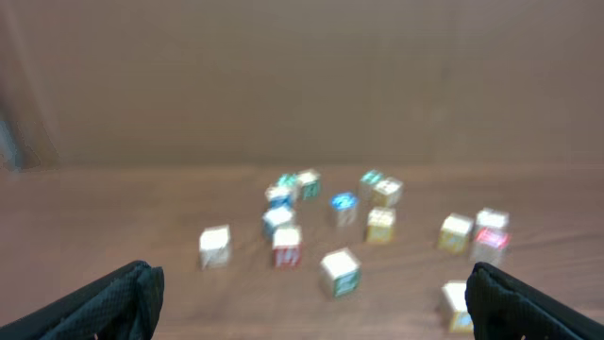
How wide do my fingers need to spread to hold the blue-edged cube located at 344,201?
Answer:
3.4 cm
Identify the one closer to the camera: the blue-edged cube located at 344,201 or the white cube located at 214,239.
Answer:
The white cube
